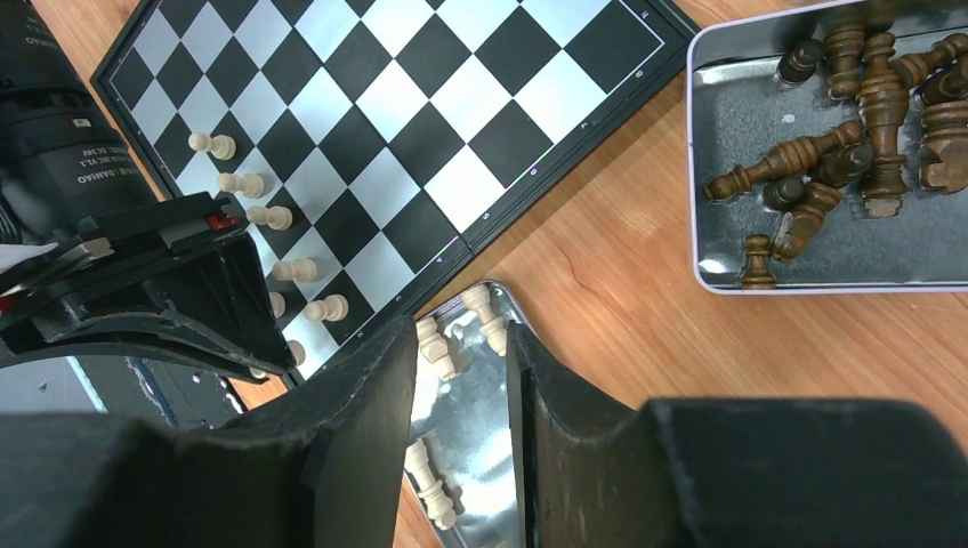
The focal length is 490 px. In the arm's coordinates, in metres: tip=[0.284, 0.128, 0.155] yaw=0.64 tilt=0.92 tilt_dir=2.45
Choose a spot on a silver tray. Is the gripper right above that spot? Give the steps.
Silver tray: pixel (898, 254)
Where the gripper would land: (546, 302)
Offset right in the image: about 0.167 m
Offset up in the image: about 0.024 m
Image right, in the arm's axes = (cos(yaw), sin(yaw)) = (cos(0.64), sin(0.64)) = (0.802, 0.597)
Image up, in the arm's axes = (-sin(yaw), cos(yaw)) = (-0.597, 0.802)
Move = offset right * image right + offset up * image up = 0.167 * (0.802, 0.597) + 0.024 * (-0.597, 0.802) = (0.120, 0.119) m
Goal = tip + move = (0.284, 0.128) + (0.120, 0.119) = (0.404, 0.247) m
Length of the move = sqrt(0.120^2 + 0.119^2) = 0.169 m
Lined up (within 0.02 m)? 0.169 >= 0.02, so no
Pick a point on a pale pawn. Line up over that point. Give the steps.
Pale pawn: pixel (331, 308)
Where the gripper would land: (546, 302)
Offset right in the image: about -0.126 m
Offset up in the image: about -0.003 m
Image right, in the arm's axes = (cos(yaw), sin(yaw)) = (cos(0.64), sin(0.64)) = (0.802, 0.597)
Image up, in the arm's axes = (-sin(yaw), cos(yaw)) = (-0.597, 0.802)
Move = offset right * image right + offset up * image up = -0.126 * (0.802, 0.597) + (-0.003) * (-0.597, 0.802) = (-0.099, -0.078) m
Goal = tip + move = (0.284, 0.128) + (-0.099, -0.078) = (0.185, 0.050) m
Length of the move = sqrt((-0.099)^2 + (-0.078)^2) = 0.126 m
Lined up before moving (within 0.02 m)? 0.126 >= 0.02, so no
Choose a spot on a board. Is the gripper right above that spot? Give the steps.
Board: pixel (411, 111)
Where the gripper would land: (546, 302)
Offset right in the image: about -0.074 m
Offset up in the image: about 0.112 m
Image right, in the arm's axes = (cos(yaw), sin(yaw)) = (cos(0.64), sin(0.64)) = (0.802, 0.597)
Image up, in the arm's axes = (-sin(yaw), cos(yaw)) = (-0.597, 0.802)
Move = offset right * image right + offset up * image up = -0.074 * (0.802, 0.597) + 0.112 * (-0.597, 0.802) = (-0.126, 0.046) m
Goal = tip + move = (0.284, 0.128) + (-0.126, 0.046) = (0.158, 0.174) m
Length of the move = sqrt((-0.126)^2 + 0.046^2) = 0.134 m
Lined up (within 0.02 m)? 0.134 >= 0.02, so no
